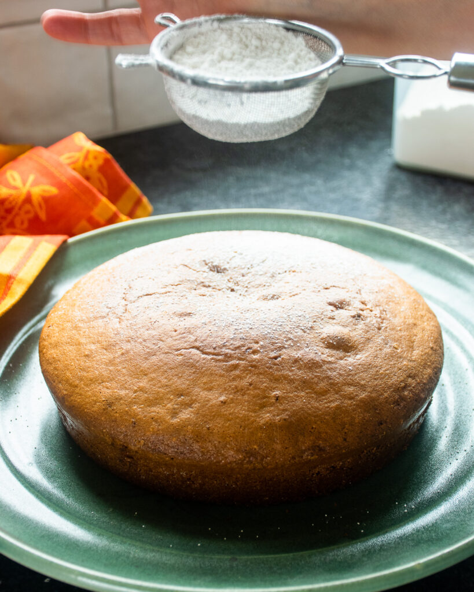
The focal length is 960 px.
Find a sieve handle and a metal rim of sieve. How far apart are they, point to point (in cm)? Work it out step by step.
Sieve handle: at (396, 60), depth ≈ 54.4 cm
Metal rim of sieve: at (239, 84), depth ≈ 53.2 cm
Offset in the image plane ≈ 9.1 cm
Depth offset = 54.4 - 53.2 = 1.2 cm
Distance = sqrt(offset in the image plane^2 + depth offset^2) = sqrt(9.1^2 + 1.2^2) = 9.2 cm
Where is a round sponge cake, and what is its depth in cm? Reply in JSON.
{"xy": [241, 364], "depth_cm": 52.7}
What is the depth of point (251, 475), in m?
0.510
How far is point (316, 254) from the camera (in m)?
0.616
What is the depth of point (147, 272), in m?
0.596
